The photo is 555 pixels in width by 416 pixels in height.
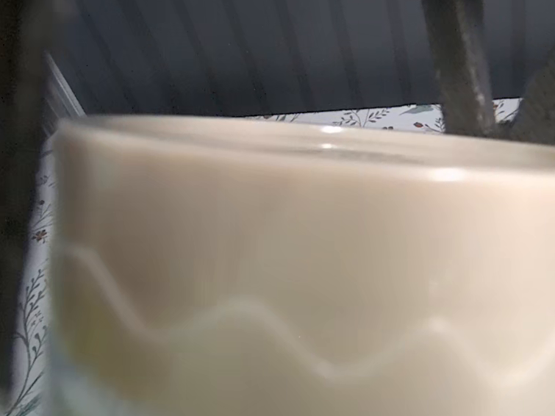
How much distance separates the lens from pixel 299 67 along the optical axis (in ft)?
1.749

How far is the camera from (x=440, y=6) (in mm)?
100

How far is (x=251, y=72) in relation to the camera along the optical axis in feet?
1.829

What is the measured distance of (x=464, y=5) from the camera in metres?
0.098

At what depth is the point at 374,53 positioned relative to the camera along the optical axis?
493 mm

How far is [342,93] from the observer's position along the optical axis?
537 millimetres

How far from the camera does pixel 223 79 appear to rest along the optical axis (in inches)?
22.68

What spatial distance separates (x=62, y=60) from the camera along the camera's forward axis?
63.5 centimetres

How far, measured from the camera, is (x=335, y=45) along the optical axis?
0.501 metres

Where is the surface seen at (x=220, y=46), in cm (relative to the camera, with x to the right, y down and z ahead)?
(-6.1, -16.9, 54.6)
